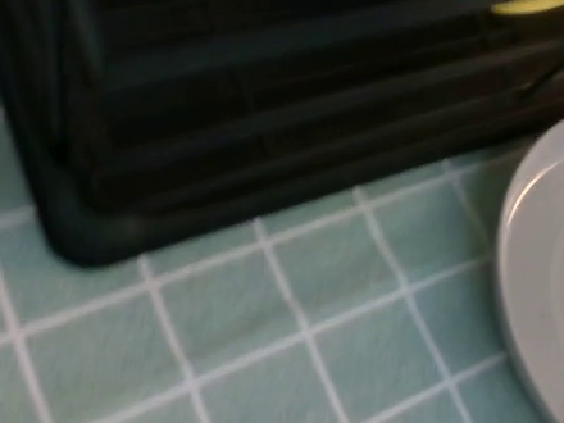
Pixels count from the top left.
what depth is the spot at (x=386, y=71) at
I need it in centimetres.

39.6 cm

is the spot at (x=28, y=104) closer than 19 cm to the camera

no

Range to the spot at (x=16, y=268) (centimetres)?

31.7 cm

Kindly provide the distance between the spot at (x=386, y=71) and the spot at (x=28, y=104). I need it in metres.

0.172 m

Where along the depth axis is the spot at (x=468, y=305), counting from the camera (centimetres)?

36.2 cm

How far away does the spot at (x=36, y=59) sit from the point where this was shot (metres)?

0.334 m

